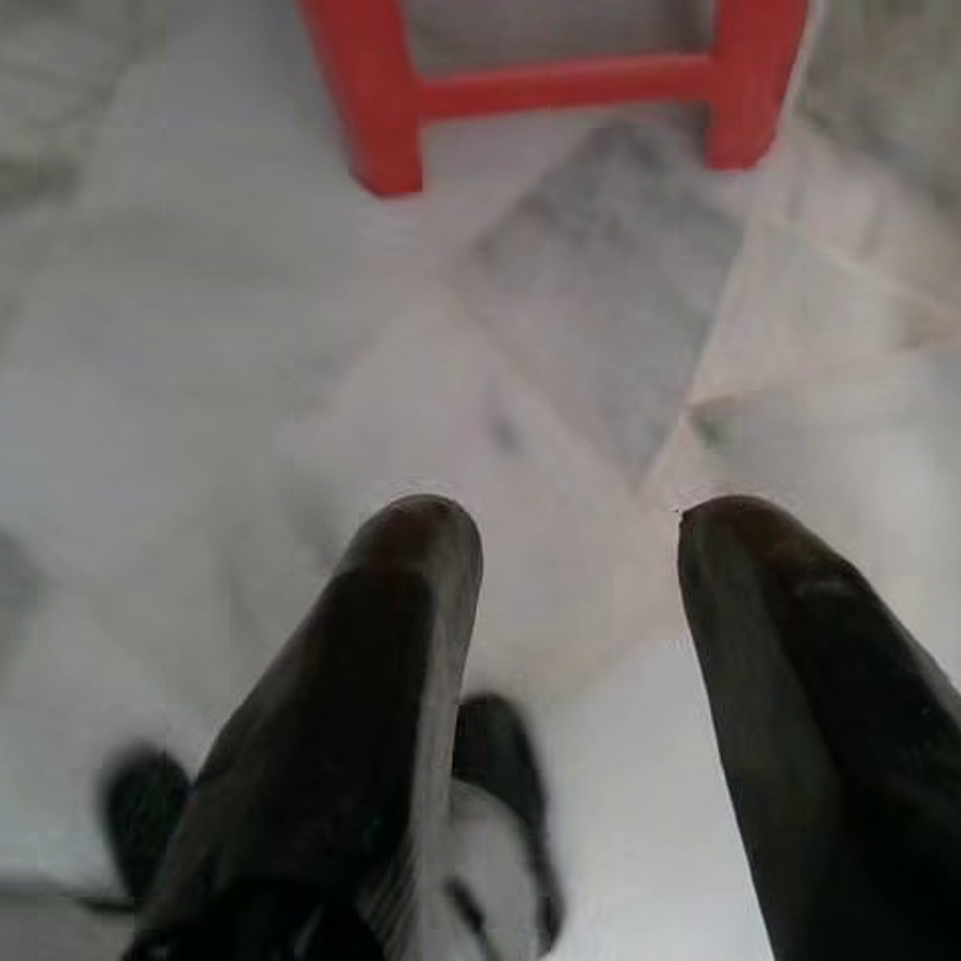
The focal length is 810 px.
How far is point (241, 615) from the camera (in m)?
0.643
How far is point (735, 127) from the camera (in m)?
0.605
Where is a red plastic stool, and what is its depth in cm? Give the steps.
Pixel: (739, 79)
Opposite edges: (335, 98), (783, 98)
Apparent span = 783 − 335 = 448 px
Real span ≈ 31.6 cm
Depth = focal length × real span / apparent span = 810 × 31.6 / 448 = 57.1 cm
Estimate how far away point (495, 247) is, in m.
0.662
